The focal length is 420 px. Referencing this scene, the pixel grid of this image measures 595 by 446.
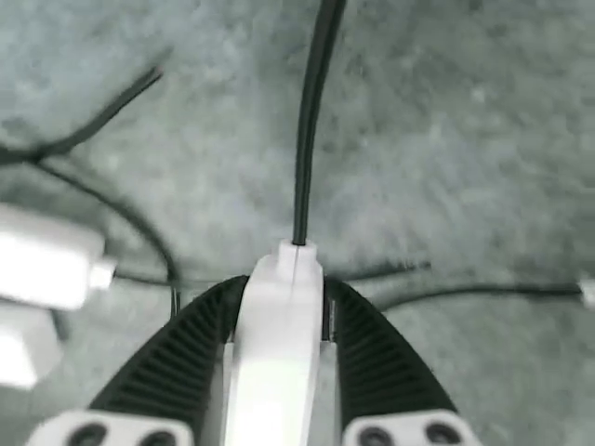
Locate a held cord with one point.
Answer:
(311, 120)

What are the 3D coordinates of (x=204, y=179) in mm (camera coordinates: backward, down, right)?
(-160, -17, -40)

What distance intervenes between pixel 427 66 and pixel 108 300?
0.161 metres

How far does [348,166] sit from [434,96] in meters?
0.038

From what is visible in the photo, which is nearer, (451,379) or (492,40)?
(492,40)

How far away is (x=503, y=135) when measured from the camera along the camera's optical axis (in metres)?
0.149

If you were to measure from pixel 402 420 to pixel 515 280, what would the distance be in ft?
0.401

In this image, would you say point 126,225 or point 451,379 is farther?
point 451,379

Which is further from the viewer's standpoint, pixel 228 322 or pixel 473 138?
pixel 473 138

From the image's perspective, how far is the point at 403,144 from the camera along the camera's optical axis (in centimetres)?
15.2

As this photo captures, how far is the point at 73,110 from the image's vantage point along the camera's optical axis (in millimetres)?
151

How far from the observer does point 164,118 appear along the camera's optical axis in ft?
0.495

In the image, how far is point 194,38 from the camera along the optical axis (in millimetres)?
139

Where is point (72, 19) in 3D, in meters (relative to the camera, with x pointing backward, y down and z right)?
(-0.138, -0.067, -0.077)

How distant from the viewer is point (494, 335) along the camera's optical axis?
0.188 meters

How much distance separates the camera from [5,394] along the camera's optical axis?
0.214 metres

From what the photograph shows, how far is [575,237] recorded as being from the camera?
0.166 m

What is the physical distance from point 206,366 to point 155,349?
12 millimetres
